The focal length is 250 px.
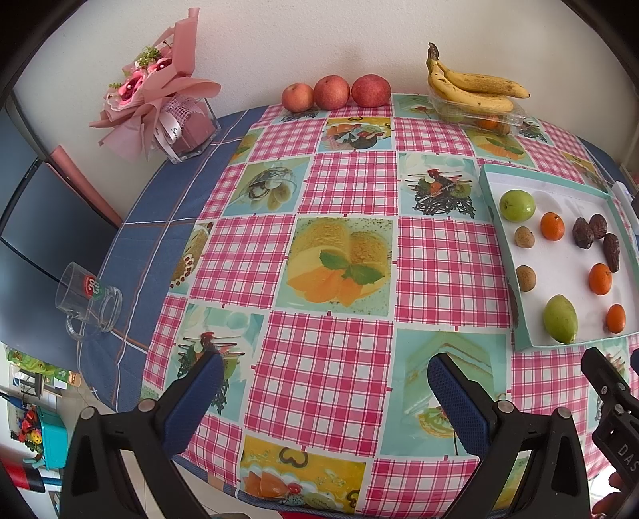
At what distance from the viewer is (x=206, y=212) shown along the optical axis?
1.115ft

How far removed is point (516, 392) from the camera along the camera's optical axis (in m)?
0.16

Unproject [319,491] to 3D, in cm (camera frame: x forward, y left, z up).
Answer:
(15.5, 0.4, -18.3)

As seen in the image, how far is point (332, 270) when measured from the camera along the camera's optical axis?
25.1 cm

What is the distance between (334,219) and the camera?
0.28 meters

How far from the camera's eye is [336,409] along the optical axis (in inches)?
7.43

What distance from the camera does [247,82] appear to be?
431mm

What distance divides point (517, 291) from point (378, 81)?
42.6 centimetres

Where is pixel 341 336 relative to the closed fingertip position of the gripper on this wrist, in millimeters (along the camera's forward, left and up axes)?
(88, -17, -16)

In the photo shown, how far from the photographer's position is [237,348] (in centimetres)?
23.4

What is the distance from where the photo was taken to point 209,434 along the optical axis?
0.642 feet

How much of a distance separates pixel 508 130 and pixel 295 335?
47.8 centimetres

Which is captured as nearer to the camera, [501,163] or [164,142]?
[501,163]

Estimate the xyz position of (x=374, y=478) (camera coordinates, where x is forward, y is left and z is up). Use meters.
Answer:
(0.153, -0.043, -0.165)

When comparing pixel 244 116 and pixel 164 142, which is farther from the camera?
pixel 244 116

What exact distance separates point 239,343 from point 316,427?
0.372 ft

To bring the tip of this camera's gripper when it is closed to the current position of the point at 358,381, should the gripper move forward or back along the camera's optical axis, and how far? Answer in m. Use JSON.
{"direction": "forward", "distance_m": 0.067}

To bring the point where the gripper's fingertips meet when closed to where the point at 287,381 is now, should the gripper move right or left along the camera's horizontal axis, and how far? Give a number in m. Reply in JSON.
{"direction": "left", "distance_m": 0.032}

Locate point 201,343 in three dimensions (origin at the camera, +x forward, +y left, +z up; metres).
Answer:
(0.244, 0.136, -0.070)

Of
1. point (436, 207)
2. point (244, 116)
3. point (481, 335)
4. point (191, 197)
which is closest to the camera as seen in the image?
point (481, 335)

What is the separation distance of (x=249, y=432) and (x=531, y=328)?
0.957 feet

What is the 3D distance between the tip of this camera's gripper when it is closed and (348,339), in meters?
0.09

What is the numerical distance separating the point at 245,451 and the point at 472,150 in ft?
1.55

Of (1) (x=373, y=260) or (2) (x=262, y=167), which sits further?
(2) (x=262, y=167)

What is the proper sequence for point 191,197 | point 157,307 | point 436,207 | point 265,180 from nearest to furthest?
1. point 436,207
2. point 157,307
3. point 265,180
4. point 191,197

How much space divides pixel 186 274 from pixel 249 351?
151 millimetres

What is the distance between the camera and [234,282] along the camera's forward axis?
0.889 ft
